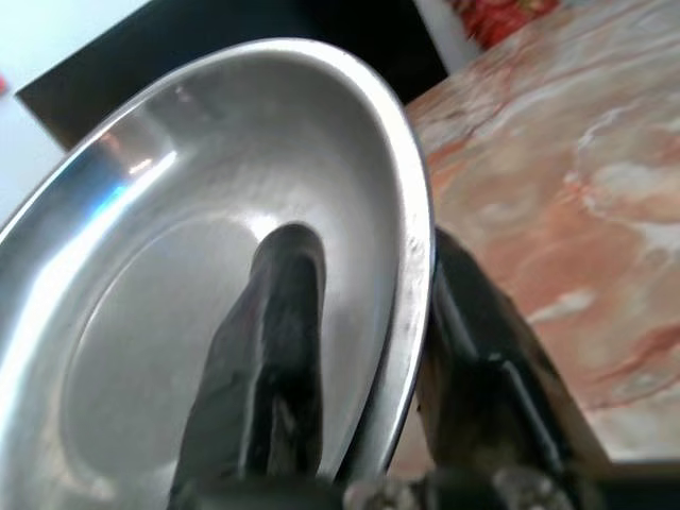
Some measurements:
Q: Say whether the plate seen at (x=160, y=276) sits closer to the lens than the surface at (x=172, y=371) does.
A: no
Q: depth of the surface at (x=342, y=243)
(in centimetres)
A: It's roughly 12.6cm from the lens.
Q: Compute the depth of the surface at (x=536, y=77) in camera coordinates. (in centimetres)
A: It's about 58.0cm away.
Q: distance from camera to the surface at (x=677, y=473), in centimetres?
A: That's 6.0cm.
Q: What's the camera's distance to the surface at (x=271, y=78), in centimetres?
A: Somewhere near 14.4cm.
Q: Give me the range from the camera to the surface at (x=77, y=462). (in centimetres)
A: Around 14.0cm.
